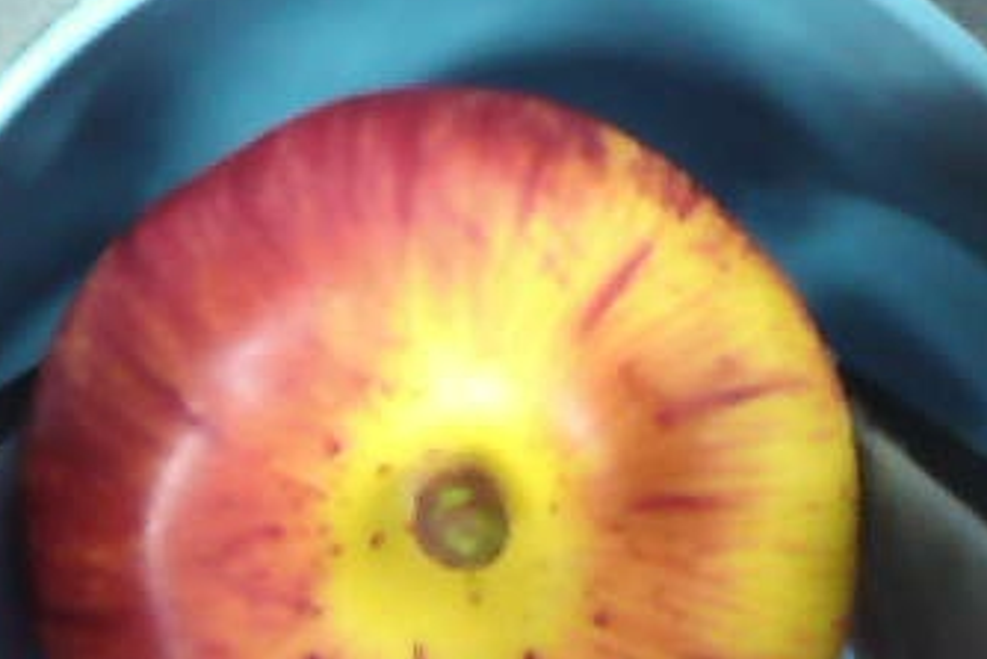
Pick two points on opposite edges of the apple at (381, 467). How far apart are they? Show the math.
True size ≈ 6.5 cm
Endpoints: (25, 470), (852, 464)
Size in pixels = √((852 − 25)² + (470 − 464)²) = 827 px
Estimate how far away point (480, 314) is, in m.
0.096
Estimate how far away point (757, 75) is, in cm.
14.8
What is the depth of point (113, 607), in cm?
9.7
